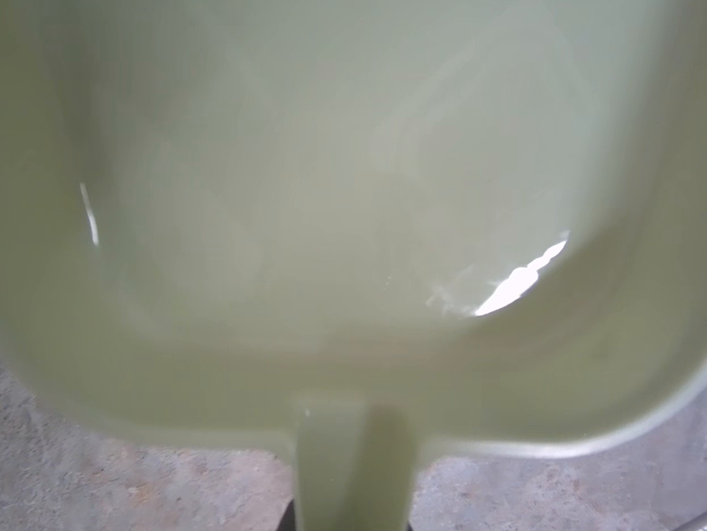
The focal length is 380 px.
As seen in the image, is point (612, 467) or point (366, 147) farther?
point (612, 467)

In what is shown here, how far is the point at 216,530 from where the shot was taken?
182mm

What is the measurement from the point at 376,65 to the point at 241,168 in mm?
56

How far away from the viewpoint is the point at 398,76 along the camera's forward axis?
13.1 cm

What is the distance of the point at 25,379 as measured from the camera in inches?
5.33

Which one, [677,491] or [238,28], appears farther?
[677,491]

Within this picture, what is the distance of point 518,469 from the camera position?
178 millimetres

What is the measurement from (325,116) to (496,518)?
7.46 inches

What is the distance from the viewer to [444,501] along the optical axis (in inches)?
7.11

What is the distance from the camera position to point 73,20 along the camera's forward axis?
13.4 centimetres

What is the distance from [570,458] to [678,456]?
2.05 inches

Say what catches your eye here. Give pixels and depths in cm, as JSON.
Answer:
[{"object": "pale green dustpan", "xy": [340, 172], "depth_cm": 13.6}]

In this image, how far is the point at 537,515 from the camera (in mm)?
183

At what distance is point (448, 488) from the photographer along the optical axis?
0.587 feet

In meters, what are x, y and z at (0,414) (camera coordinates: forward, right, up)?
(0.167, -0.167, -0.066)

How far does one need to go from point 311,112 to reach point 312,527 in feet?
0.377

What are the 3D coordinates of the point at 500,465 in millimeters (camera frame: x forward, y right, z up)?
(177, 70, -89)
